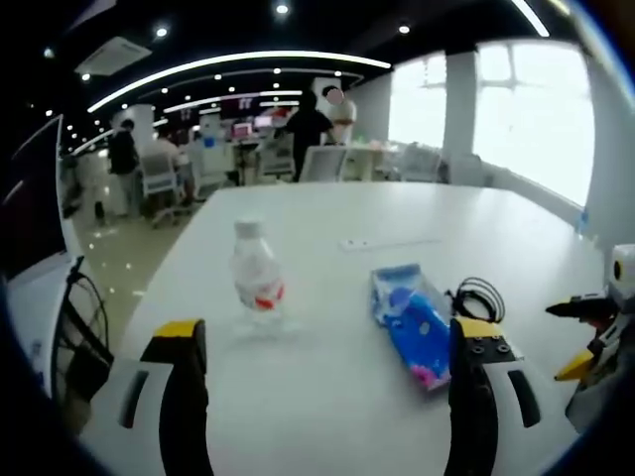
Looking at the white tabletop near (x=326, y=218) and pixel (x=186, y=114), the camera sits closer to the white tabletop near (x=326, y=218).
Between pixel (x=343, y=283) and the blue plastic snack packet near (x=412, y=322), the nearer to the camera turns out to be the blue plastic snack packet near (x=412, y=322).
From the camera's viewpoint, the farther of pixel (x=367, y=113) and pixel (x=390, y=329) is pixel (x=367, y=113).
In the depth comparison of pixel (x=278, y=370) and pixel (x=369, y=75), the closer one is pixel (x=278, y=370).
